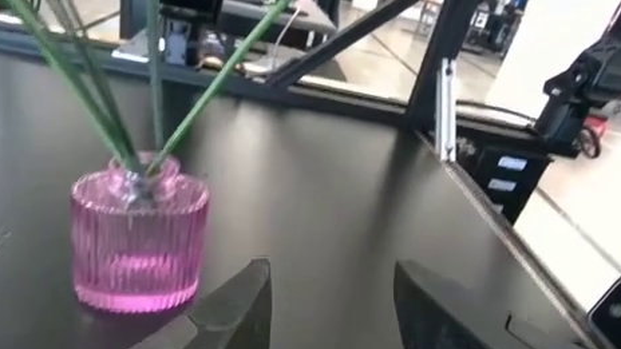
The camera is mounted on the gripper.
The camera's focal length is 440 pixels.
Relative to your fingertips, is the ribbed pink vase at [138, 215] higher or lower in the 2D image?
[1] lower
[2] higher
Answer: 2
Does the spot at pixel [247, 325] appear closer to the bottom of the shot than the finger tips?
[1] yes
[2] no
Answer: 1
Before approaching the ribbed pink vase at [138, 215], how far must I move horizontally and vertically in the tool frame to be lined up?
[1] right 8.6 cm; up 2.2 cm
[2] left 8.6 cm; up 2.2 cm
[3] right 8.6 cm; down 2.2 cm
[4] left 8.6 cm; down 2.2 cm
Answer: 4
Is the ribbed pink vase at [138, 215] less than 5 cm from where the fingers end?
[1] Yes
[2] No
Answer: 2
